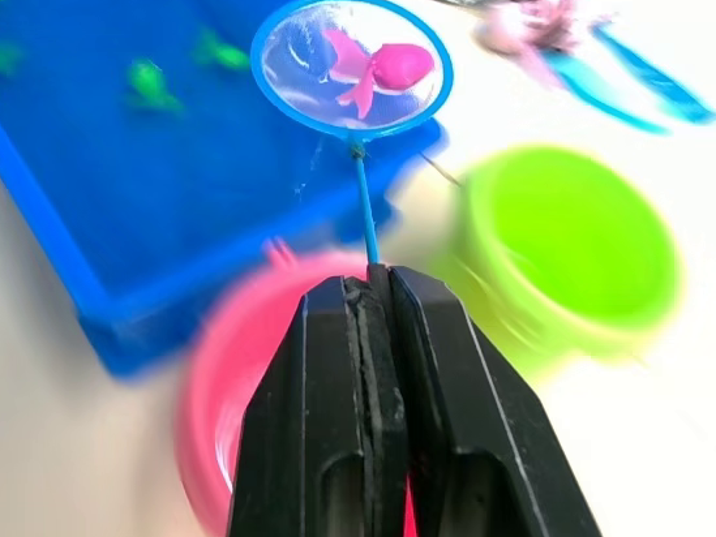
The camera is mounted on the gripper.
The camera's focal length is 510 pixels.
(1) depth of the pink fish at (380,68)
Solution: 0.185 m
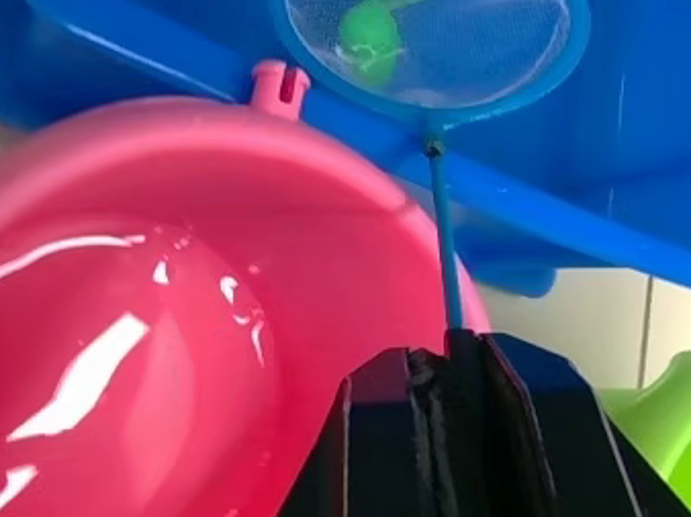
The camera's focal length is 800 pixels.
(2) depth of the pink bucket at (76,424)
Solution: 0.179 m
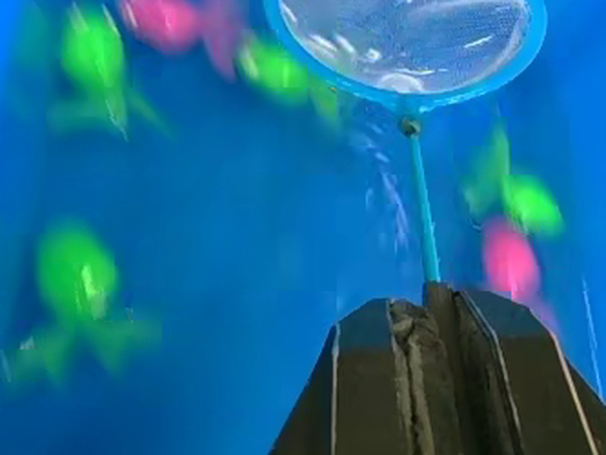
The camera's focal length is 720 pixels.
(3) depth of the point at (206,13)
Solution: 0.226 m
